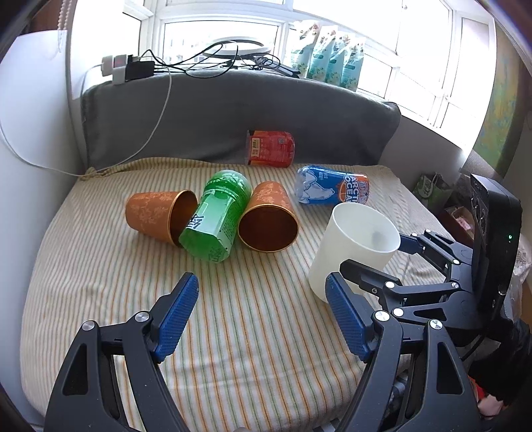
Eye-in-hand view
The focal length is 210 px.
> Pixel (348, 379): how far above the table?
0 mm
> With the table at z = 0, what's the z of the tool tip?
91 mm
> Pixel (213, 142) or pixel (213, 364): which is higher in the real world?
pixel (213, 142)
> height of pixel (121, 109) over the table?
130 mm
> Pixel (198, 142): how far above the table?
36 mm
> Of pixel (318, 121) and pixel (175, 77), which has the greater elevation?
pixel (175, 77)
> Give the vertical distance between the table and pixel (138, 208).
47 mm
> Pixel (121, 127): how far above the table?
87 mm
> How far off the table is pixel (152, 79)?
183 mm
